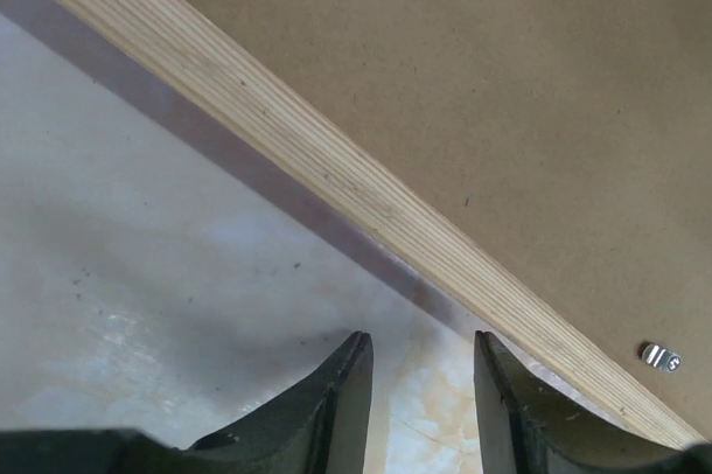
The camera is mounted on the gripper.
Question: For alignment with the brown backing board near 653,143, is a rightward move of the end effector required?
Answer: yes

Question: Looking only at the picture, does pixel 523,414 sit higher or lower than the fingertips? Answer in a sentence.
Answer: In the picture, pixel 523,414 appears lower than the fingertips.

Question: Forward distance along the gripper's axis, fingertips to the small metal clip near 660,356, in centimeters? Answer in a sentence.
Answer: The forward offset of the small metal clip near 660,356 from the gripper's fingertips along the gripper's pointing direction is 2.1 cm.

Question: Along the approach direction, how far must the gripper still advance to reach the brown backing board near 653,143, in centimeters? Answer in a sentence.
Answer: Depth-wise, along the approach, the brown backing board near 653,143 lies in front of the fingers by 6.0 cm.

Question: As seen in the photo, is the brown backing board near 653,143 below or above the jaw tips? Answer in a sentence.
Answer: The brown backing board near 653,143 appears above the jaw tips in the photo.

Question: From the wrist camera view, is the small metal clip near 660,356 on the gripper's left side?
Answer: no

